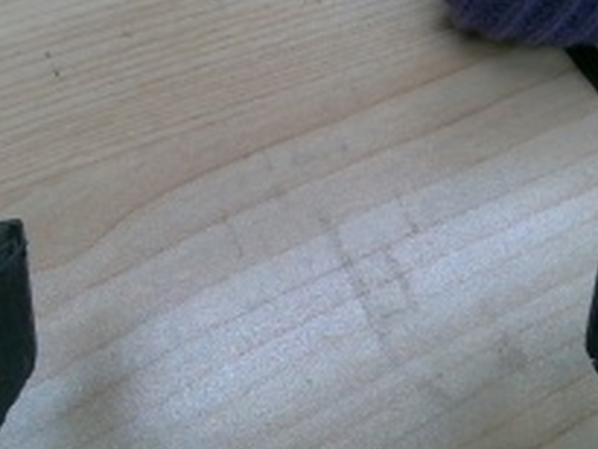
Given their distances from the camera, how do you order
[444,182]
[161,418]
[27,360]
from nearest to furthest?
[27,360] → [161,418] → [444,182]

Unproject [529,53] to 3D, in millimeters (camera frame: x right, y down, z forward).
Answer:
(54, -41, 154)

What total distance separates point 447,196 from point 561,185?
25 mm

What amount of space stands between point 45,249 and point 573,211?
11.2 cm

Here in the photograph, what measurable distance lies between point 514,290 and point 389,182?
3.4 cm

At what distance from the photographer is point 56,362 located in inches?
4.76

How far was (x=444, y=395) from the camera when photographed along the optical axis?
12.4 cm

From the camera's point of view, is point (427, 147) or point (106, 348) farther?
point (427, 147)

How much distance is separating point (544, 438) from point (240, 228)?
0.070m

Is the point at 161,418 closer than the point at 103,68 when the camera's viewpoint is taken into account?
Yes

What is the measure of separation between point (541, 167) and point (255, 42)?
71 mm

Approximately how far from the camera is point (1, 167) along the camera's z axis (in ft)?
0.442

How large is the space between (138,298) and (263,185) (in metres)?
0.036

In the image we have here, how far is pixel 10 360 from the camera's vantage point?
0.269 feet

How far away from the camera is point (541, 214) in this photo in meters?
0.139

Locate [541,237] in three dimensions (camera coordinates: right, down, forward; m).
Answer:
(0.050, 0.003, 0.137)

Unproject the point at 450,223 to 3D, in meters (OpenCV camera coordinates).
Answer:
(0.032, 0.000, 0.137)

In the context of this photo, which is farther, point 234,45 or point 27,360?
point 234,45

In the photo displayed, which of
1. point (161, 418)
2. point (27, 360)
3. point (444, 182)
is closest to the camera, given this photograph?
point (27, 360)

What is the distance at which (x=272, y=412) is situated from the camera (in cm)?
12.1

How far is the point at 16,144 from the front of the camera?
137 millimetres

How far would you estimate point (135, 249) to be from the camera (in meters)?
0.130

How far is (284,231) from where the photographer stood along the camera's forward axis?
13.4cm
